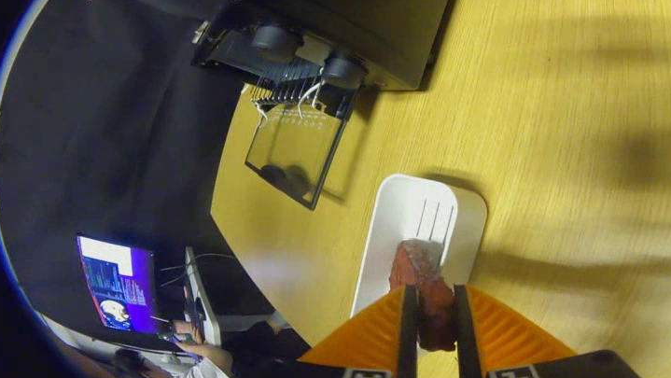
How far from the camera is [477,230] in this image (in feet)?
0.621

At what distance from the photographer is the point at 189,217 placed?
1.399 meters

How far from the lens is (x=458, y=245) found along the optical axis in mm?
179

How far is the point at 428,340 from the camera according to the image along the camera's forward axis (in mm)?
111

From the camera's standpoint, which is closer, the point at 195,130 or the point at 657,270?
the point at 657,270

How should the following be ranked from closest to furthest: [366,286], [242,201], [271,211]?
[366,286] < [271,211] < [242,201]

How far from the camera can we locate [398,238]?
0.234 meters

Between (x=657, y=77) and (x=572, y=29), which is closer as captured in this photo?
(x=657, y=77)

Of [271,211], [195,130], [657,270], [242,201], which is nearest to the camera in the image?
[657,270]

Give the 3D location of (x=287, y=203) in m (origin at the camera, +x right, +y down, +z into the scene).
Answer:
(-0.073, 0.026, 0.456)

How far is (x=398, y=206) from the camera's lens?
0.227 metres

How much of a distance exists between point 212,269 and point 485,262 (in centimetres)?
148.4

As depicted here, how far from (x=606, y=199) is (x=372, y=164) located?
216 millimetres

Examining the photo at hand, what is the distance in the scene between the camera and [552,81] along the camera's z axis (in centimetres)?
16.1

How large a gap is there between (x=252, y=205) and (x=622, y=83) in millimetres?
586

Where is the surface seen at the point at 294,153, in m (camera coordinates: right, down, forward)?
(-0.060, -0.056, 0.435)

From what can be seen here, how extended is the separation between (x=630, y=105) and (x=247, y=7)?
0.261 meters

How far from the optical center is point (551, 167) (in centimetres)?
16.2

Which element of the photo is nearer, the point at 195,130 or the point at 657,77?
the point at 657,77

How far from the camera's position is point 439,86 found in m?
0.247

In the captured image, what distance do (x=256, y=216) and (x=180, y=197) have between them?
99.6cm

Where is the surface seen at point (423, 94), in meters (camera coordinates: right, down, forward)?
(0.077, -0.100, 0.261)

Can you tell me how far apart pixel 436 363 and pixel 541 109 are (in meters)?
0.253
